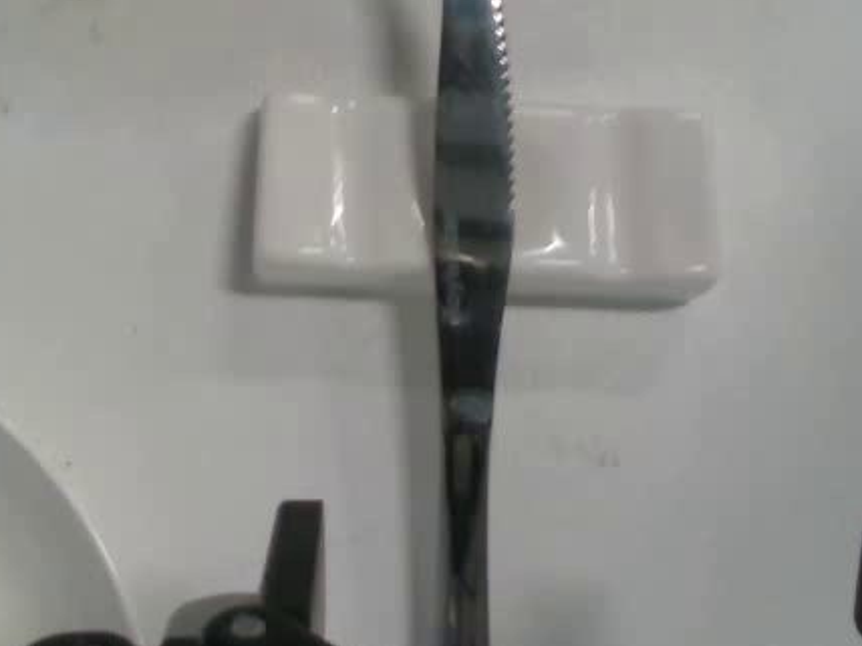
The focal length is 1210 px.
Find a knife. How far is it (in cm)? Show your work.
Location: (472, 107)
Opposite edges: (436, 291), (506, 291)
Size in the image = 506 - 436 = 70 px
Physical size ≈ 1.5 cm
Depth = focal length * physical size / size in the image = 1210 * 1.5 / 70 = 25.9 cm
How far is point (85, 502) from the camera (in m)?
0.263
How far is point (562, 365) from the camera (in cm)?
27.6
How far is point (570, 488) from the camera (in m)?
0.272
